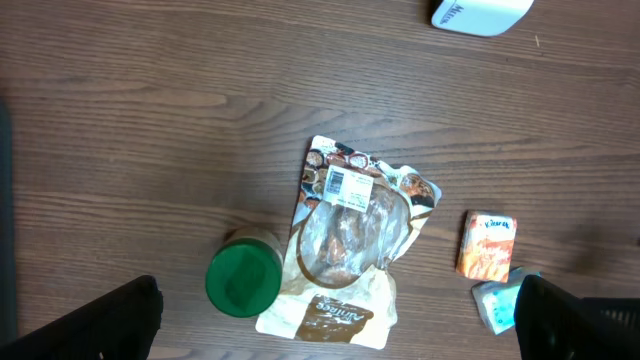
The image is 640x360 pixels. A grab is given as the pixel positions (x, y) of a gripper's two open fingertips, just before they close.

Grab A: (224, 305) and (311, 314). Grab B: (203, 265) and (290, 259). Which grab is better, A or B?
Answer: B

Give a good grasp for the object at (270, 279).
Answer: [[204, 255], [289, 285]]

